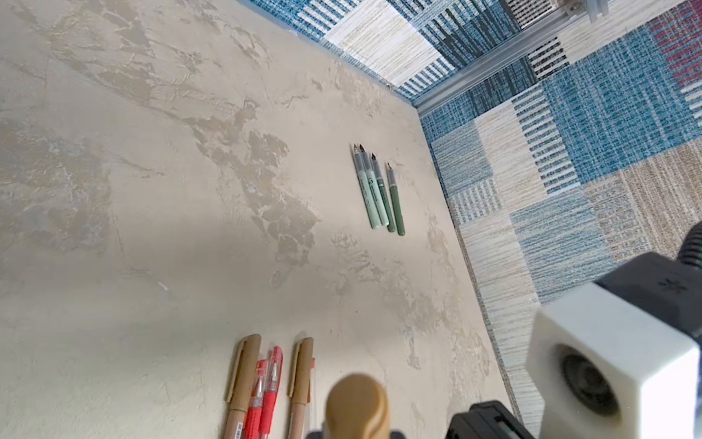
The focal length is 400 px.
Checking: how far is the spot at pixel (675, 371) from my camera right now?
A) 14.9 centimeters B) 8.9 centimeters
B
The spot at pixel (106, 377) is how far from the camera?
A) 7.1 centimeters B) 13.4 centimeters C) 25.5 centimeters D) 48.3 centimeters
C
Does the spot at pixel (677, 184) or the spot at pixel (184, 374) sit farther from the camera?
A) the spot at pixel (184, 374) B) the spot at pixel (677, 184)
B
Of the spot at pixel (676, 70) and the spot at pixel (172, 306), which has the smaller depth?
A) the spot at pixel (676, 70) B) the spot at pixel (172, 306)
B
